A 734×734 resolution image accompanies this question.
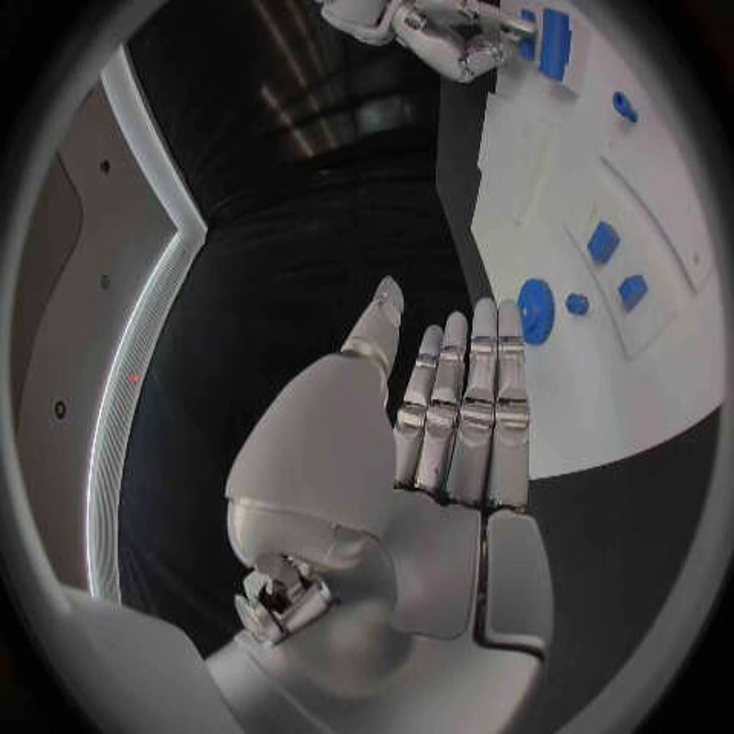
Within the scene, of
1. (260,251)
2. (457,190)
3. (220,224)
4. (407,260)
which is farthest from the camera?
(220,224)

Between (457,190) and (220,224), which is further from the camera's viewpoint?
(220,224)

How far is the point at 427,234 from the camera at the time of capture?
760mm

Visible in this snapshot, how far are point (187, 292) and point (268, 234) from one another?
2.443 ft

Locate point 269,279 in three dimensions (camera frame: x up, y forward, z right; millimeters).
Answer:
(329, 890, -474)

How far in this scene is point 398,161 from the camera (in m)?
0.865

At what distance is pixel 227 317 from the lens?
89.2cm

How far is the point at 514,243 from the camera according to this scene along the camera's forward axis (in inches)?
8.98

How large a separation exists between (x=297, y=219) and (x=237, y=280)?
0.417 metres

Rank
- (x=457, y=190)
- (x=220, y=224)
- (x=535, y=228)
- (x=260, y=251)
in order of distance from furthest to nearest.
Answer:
(x=220, y=224) → (x=260, y=251) → (x=457, y=190) → (x=535, y=228)

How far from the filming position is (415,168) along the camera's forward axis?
0.850m

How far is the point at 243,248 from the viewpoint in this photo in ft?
3.411

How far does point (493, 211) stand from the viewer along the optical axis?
0.272 m

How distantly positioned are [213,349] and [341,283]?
69.1cm

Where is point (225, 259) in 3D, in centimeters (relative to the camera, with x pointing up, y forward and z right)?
(53.9, 106.7, -91.3)

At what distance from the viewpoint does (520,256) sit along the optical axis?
0.218 meters

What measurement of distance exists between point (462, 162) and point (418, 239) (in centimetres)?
39.7

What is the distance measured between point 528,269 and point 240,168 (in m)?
1.548

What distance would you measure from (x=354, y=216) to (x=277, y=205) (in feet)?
1.974

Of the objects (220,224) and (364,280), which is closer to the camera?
(364,280)

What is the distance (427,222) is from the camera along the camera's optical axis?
2.560ft

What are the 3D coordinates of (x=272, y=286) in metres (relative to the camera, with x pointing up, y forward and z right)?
(0.289, 0.868, -0.443)
